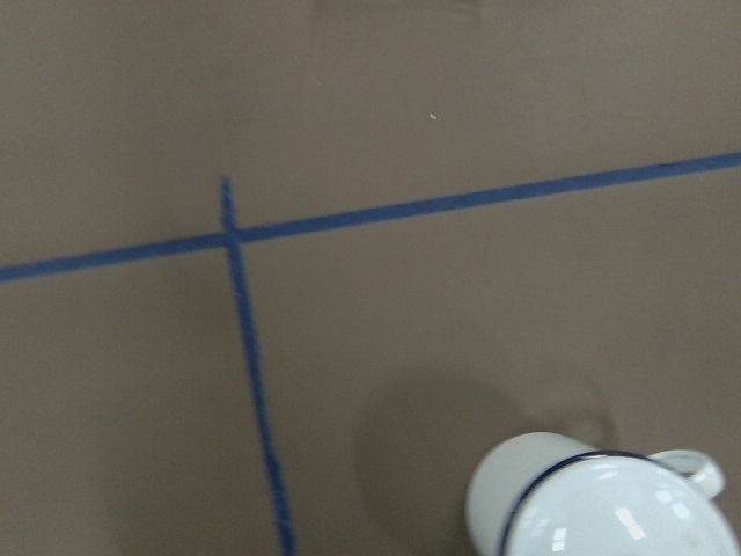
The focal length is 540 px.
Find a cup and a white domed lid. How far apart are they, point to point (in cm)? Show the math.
Cup: pixel (547, 492), depth ≈ 24.5 cm
White domed lid: pixel (621, 504), depth ≈ 24.2 cm
Difference in the image plane ≈ 3.3 cm
Depth difference = 24.5 − 24.2 = 0.3 cm
Total distance = √(difference in the image plane² + depth difference²) = √(3.3² + 0.3²) = 3.3 cm
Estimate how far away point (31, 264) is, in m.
0.35
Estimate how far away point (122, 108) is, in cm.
36.1
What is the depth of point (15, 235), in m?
0.35
